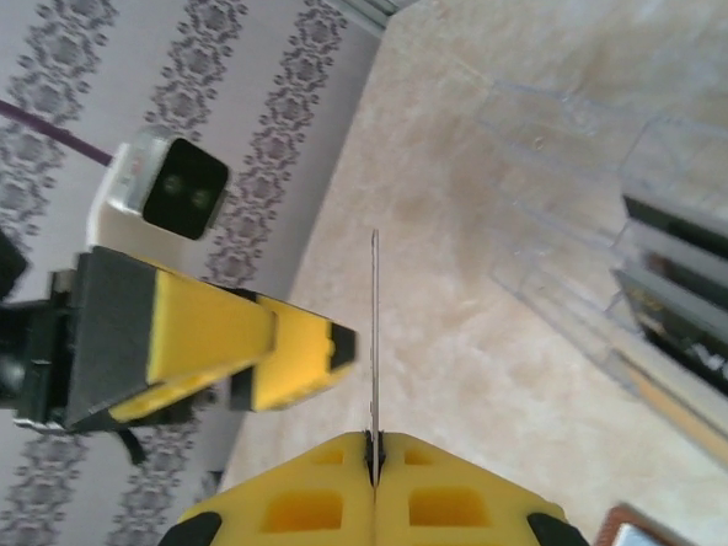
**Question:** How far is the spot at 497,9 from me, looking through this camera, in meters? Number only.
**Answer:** 0.448

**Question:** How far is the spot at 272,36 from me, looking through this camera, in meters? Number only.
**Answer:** 0.661

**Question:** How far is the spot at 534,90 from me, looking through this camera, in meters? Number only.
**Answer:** 0.371

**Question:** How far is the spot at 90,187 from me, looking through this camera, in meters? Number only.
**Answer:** 0.595

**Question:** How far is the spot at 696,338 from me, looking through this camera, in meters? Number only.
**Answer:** 0.165

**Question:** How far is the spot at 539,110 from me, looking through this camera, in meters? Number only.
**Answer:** 0.360

